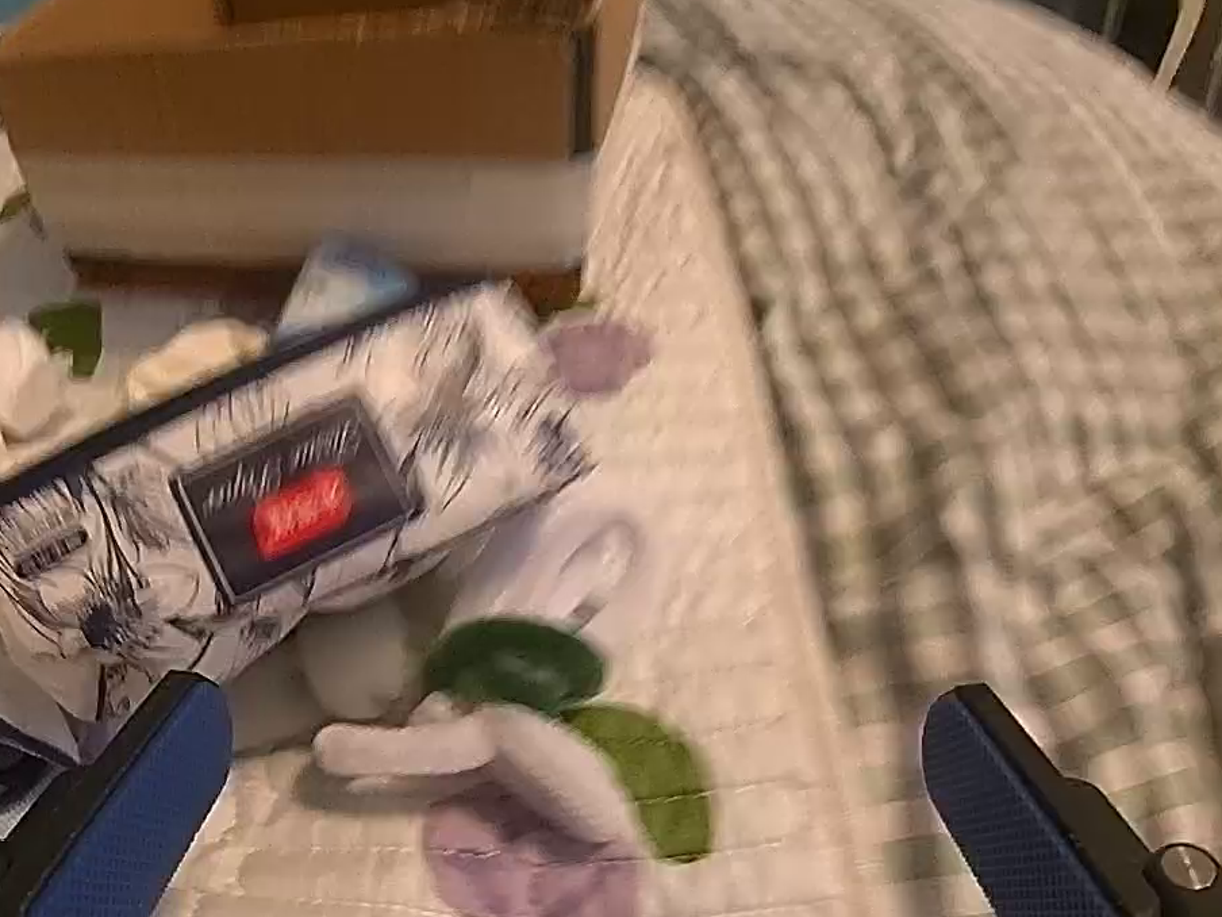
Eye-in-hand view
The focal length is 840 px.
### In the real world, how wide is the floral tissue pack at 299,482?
0.047 meters

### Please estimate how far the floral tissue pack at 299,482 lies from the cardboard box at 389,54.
0.131 meters

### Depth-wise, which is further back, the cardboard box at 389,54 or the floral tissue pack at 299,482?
the cardboard box

